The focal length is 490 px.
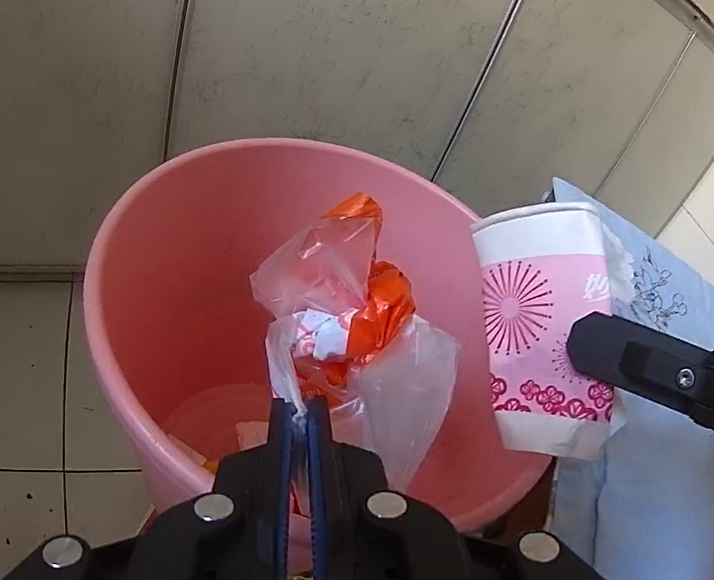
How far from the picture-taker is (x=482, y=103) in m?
0.64

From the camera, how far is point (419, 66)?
57.1cm

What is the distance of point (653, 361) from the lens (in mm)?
110

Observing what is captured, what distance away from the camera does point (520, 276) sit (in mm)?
151

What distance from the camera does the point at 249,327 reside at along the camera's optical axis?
34.9 centimetres

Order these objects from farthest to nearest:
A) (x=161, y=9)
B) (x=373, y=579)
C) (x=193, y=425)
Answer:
(x=161, y=9), (x=193, y=425), (x=373, y=579)

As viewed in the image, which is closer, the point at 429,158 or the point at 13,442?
the point at 13,442

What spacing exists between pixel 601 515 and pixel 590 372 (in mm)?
104

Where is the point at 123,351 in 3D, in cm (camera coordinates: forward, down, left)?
(17.8, 2.5, 9.3)

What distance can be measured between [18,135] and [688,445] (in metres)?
0.70

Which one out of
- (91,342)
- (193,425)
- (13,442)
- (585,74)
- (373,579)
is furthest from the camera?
(585,74)

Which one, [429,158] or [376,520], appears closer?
[376,520]

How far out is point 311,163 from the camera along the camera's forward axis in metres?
0.28

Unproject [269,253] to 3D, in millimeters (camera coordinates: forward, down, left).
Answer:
(309, -24, 56)

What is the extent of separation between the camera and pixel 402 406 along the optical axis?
0.12 metres

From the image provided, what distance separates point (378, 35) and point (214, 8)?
0.635 feet

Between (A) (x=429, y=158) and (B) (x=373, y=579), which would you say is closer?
(B) (x=373, y=579)

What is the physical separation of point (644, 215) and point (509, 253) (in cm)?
108.4

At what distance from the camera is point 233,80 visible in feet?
1.69

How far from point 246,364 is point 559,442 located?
0.29 metres

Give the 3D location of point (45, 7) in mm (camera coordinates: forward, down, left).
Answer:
(363, -293, 309)

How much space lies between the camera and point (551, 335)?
0.465ft

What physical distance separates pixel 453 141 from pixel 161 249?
1.807 ft
